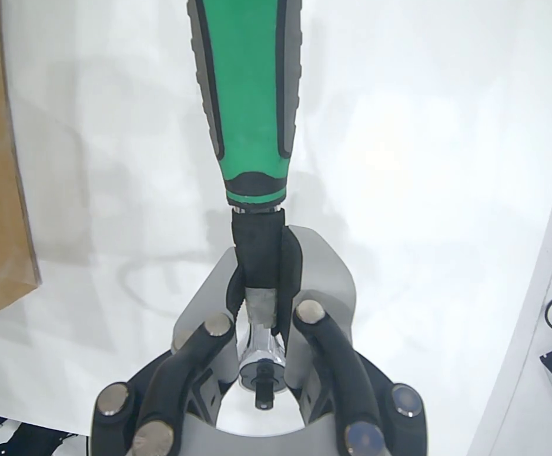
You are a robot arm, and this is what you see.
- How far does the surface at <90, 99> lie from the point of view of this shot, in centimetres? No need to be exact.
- Looks like 17 cm.
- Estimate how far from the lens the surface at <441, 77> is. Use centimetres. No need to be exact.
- It's roughly 14 cm from the lens.
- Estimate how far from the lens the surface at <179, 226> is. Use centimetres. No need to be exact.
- Close to 19 cm.
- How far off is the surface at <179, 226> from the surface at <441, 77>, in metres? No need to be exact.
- It's about 0.18 m.
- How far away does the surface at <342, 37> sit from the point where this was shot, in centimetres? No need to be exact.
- It's roughly 14 cm from the lens.
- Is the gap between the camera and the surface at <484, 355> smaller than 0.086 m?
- no
